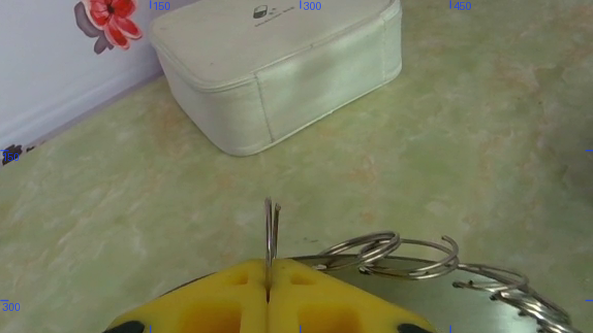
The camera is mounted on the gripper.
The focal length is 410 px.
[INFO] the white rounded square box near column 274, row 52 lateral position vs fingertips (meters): right 0.003
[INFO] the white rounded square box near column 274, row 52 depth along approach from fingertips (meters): 0.319
